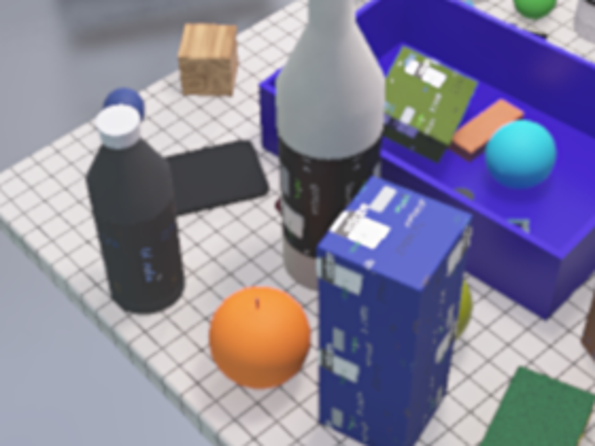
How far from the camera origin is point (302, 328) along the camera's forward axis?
832 mm

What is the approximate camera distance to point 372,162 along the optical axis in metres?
0.838

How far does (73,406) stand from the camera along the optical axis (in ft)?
6.137

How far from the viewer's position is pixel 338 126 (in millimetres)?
792

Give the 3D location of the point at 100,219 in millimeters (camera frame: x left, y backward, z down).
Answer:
(145, -840, -2)

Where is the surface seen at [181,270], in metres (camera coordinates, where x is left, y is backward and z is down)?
(0.092, -0.910, 0.038)

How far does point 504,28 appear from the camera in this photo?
1031 millimetres

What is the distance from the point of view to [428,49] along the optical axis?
111.3 cm

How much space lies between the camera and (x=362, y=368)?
76.1 centimetres

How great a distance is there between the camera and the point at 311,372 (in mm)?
872

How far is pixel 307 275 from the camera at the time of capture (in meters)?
0.915
